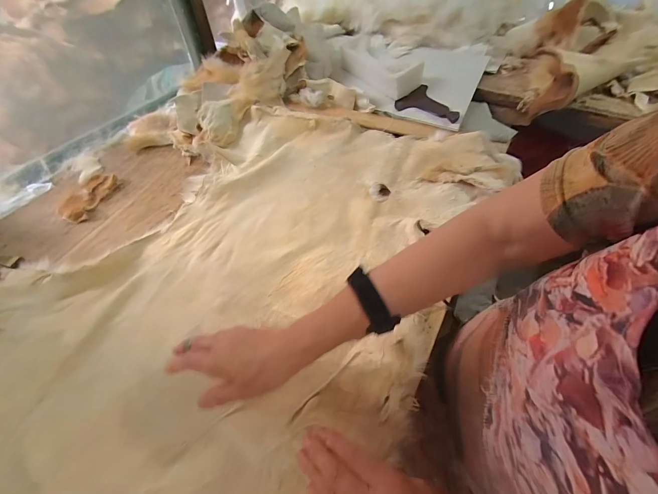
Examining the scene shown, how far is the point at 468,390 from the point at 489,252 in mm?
199

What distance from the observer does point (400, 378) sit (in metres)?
0.365

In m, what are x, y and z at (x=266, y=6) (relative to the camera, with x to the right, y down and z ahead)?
(-0.161, -0.619, 0.776)

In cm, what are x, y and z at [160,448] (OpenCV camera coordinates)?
(-19.0, 22.7, 34.0)

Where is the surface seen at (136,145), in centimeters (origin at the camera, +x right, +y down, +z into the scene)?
(-43.7, -23.1, 68.4)

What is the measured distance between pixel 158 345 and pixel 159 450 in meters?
0.128

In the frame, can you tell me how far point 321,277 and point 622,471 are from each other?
1.170ft

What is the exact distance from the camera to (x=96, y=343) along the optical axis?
41.6 centimetres

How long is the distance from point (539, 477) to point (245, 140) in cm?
73.2

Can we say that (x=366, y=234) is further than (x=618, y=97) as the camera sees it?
No

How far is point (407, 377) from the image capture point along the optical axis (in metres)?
0.362

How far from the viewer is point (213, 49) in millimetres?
827

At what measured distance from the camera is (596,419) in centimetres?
17.5

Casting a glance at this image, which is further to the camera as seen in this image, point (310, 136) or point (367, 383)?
point (310, 136)

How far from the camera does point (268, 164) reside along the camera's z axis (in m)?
0.644

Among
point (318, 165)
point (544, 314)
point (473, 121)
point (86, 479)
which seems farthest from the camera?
point (473, 121)

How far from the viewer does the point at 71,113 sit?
5.548 ft

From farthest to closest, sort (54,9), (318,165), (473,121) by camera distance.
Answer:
(54,9)
(473,121)
(318,165)

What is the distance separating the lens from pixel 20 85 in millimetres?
1543

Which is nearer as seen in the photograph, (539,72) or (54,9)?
(539,72)

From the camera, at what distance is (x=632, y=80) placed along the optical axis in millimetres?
717

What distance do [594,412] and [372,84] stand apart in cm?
81.1

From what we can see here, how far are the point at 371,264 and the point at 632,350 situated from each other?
32.9 centimetres
